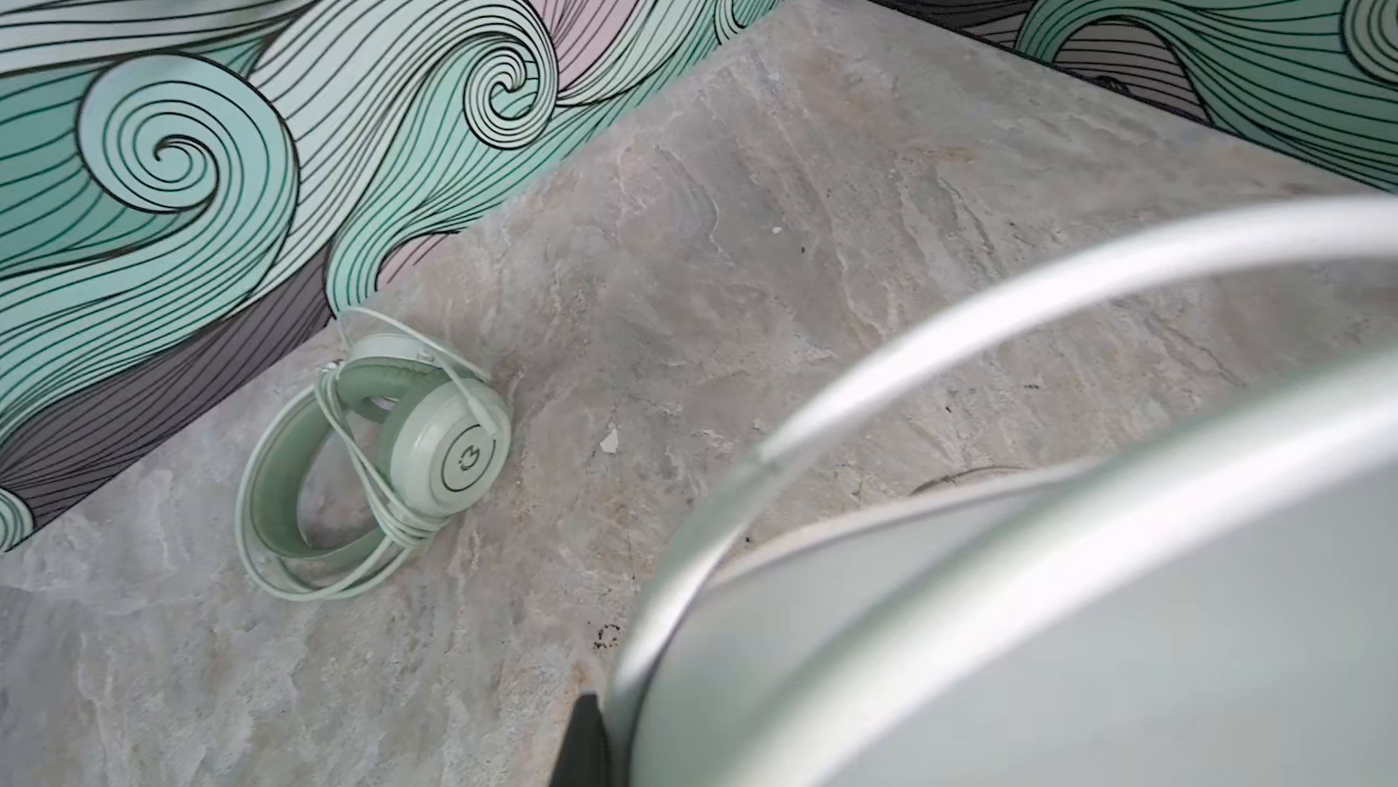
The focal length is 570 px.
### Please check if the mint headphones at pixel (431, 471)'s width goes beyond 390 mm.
No

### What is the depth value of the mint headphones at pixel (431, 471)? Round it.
40 cm

